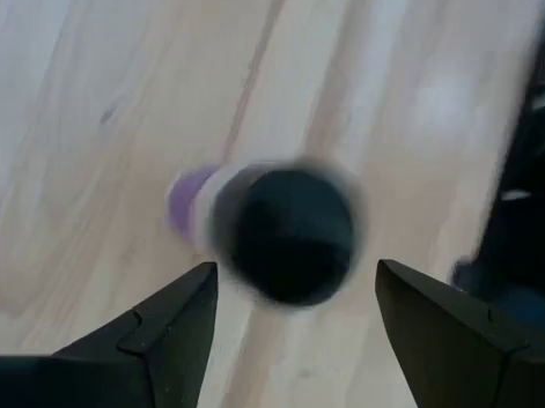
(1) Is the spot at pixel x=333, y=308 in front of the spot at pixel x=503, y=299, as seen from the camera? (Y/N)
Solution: Y.
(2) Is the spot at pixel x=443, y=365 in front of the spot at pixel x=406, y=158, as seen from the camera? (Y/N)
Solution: Y.
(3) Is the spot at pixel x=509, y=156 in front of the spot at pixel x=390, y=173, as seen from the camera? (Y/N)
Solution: N.
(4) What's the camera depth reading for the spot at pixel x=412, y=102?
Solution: Around 27 centimeters.
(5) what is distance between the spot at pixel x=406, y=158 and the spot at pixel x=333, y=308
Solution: Around 12 centimeters.
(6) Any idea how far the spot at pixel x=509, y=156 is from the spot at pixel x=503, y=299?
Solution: Around 12 centimeters.
